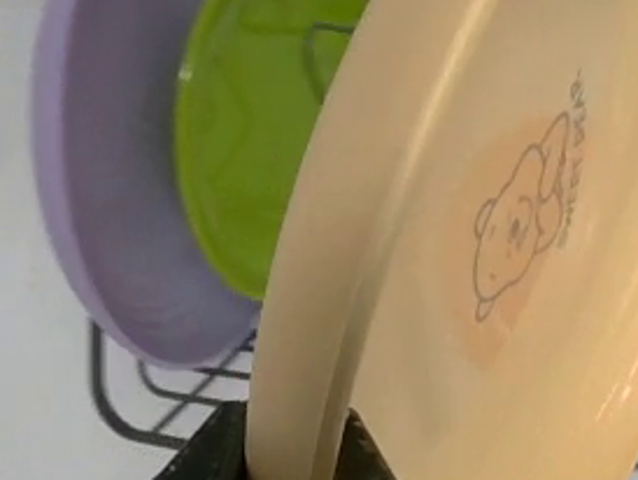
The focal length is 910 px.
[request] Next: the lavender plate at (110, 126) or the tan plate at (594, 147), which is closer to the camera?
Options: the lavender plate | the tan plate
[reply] the tan plate
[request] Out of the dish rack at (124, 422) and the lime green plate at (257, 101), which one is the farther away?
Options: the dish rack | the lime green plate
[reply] the dish rack
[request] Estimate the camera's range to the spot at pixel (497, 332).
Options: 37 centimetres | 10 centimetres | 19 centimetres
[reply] 19 centimetres
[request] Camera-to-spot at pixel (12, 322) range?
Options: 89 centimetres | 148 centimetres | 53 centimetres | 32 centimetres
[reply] 53 centimetres
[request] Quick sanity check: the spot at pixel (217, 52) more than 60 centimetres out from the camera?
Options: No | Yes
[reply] No
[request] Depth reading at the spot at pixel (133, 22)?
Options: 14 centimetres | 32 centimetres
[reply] 32 centimetres
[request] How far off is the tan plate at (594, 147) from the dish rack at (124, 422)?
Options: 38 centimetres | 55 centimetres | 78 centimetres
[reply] 38 centimetres
